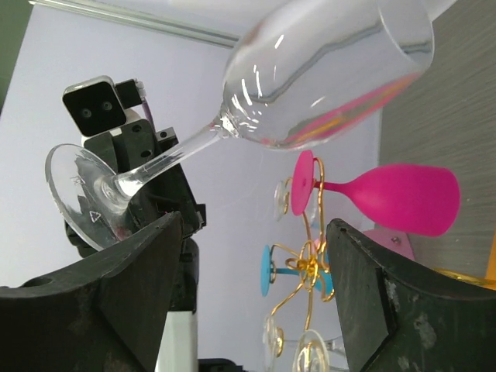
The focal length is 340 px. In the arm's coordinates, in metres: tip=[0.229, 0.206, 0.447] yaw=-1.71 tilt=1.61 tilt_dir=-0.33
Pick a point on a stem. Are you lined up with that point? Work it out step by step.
Stem: pixel (130, 180)
Spot straight below the gripper: right of the picture
Error right in the picture ≈ -0.023 m
Error up in the picture ≈ 0.041 m
Picture right, in the arm's axes = (cos(yaw), sin(yaw)) = (cos(-1.71), sin(-1.71)) = (-0.139, -0.990)
Picture up, in the arm's axes = (-sin(yaw), cos(yaw)) = (0.990, -0.139)
Move = error right * picture right + error up * picture up = -0.023 * (-0.139, -0.990) + 0.041 * (0.990, -0.139) = (0.044, 0.017) m
Goal = tip + move = (0.229, 0.206) + (0.044, 0.017) = (0.273, 0.223) m
Distance to move = sqrt(0.044^2 + 0.017^2) = 0.047 m
Lined up (within 0.02 m)? 0.047 >= 0.02, so no
